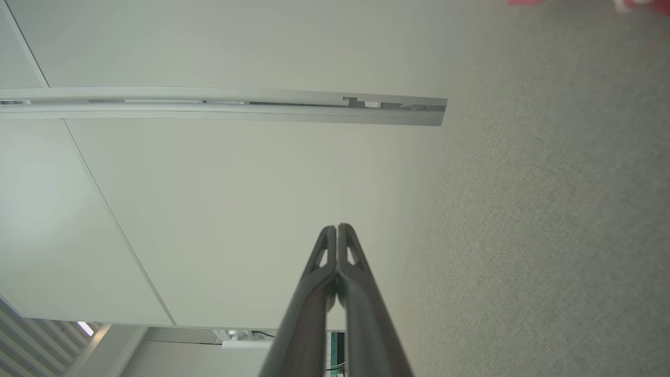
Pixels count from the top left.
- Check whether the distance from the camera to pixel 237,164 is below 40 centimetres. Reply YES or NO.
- NO
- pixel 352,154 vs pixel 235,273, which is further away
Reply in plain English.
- Of pixel 352,154 and pixel 235,273, the more remote from the camera is pixel 235,273.
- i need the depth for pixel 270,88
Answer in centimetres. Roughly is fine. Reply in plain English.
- From the lens, pixel 270,88 is about 63 centimetres away.
